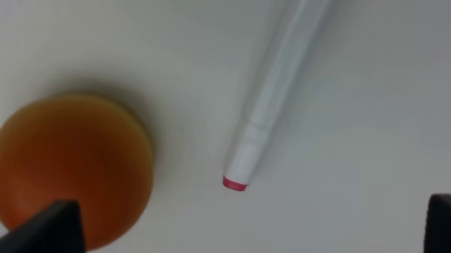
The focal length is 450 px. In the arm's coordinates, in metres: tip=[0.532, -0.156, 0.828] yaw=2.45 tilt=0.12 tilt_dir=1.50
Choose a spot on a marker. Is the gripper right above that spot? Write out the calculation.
Marker: at (290, 65)
Going straight down, the gripper lands at: (232, 64)
Error right in the image ≈ 0.027 m
Error up in the image ≈ 0.002 m
Image right, in the arm's axes = (cos(yaw), sin(yaw)) = (cos(2.45), sin(2.45)) = (-0.770, 0.638)
Image up, in the arm's axes = (-sin(yaw), cos(yaw)) = (-0.638, -0.770)
Move = error right × image right + error up × image up = 0.027 × (-0.770, 0.638) + 0.002 × (-0.638, -0.770) = (-0.022, 0.016) m
Target = tip + move = (0.532, -0.156) + (-0.022, 0.016) = (0.510, -0.140) m
Length of the move = √((-0.022)² + 0.016²) = 0.027 m
Lined up (within 0.02 m)? 0.027 ≥ 0.02, so no
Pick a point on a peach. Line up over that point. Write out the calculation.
Peach: at (72, 166)
Going straight down, the gripper lands at: (232, 64)
Error right in the image ≈ -0.063 m
Error up in the image ≈ -0.017 m
Image right, in the arm's axes = (cos(yaw), sin(yaw)) = (cos(2.45), sin(2.45)) = (-0.770, 0.638)
Image up, in the arm's axes = (-sin(yaw), cos(yaw)) = (-0.638, -0.770)
Move = error right × image right + error up × image up = -0.063 × (-0.770, 0.638) + (-0.017) × (-0.638, -0.770) = (0.059, -0.027) m
Target = tip + move = (0.532, -0.156) + (0.059, -0.027) = (0.591, -0.183) m
Length of the move = √(0.059² + (-0.027)²) = 0.065 m
Lined up already (within 0.02 m)? 0.065 ≥ 0.02, so no
